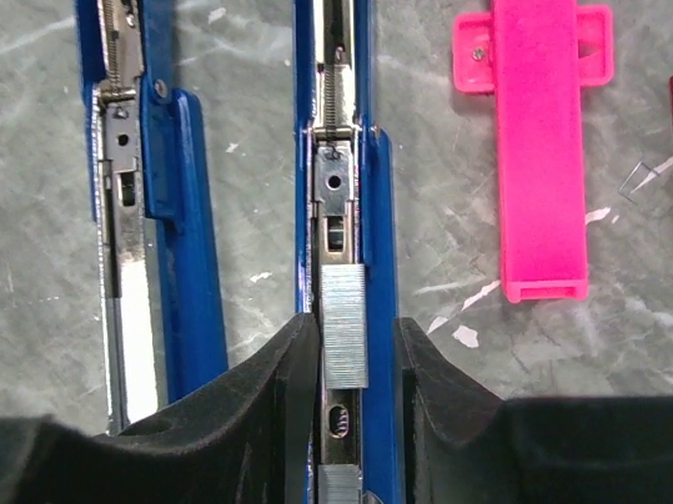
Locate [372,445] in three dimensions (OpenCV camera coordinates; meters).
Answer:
(0.011, 0.059, 0.164)

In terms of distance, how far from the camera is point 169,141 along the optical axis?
0.183 meters

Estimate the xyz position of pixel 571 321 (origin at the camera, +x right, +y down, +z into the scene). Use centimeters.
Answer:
(7.8, 2.3, 17.5)

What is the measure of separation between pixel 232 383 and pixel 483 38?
0.138 metres

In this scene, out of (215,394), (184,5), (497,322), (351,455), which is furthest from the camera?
(184,5)

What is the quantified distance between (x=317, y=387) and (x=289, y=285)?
4.4cm

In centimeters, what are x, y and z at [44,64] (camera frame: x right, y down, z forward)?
(-10.8, -7.0, 20.9)

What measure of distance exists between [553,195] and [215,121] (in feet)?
0.390

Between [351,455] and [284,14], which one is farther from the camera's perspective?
[284,14]

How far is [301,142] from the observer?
171 mm

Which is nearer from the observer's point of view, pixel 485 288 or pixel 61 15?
pixel 485 288

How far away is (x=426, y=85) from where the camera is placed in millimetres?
186

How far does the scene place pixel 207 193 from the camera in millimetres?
195

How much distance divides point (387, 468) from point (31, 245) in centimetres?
15.2

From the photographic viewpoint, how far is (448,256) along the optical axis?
182mm

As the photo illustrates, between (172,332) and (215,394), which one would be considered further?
(172,332)

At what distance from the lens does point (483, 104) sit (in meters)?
0.182

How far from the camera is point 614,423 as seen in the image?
32 mm

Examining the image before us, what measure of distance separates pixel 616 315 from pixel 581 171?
1.98 inches

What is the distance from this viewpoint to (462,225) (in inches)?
7.17

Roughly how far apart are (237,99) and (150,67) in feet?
0.103

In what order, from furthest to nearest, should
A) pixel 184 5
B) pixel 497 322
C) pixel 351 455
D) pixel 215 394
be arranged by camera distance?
pixel 184 5
pixel 497 322
pixel 351 455
pixel 215 394

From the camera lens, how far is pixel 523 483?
3.1 cm
